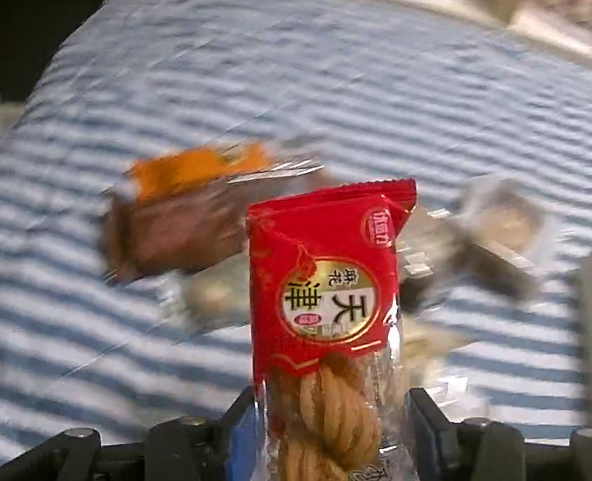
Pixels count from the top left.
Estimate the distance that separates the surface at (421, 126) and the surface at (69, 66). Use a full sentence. The vector from the surface at (421, 126) to the surface at (69, 66) has a length of 31.4 cm.
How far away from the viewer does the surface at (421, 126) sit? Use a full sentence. From the viewpoint of this photo, the surface at (421, 126) is 42.5 cm away.
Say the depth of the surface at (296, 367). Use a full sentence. The surface at (296, 367) has a depth from the camera of 13.4 cm.
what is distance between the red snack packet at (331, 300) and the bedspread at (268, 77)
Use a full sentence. The bedspread at (268, 77) lies at a distance from the red snack packet at (331, 300) of about 33.0 cm.
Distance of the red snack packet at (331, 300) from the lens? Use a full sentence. From the lens, the red snack packet at (331, 300) is about 13.6 cm away.
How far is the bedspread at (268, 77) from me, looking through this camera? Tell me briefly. The bedspread at (268, 77) is at a depth of 42.6 cm.
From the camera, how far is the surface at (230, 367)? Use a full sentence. From the lens, the surface at (230, 367) is about 27.8 cm away.
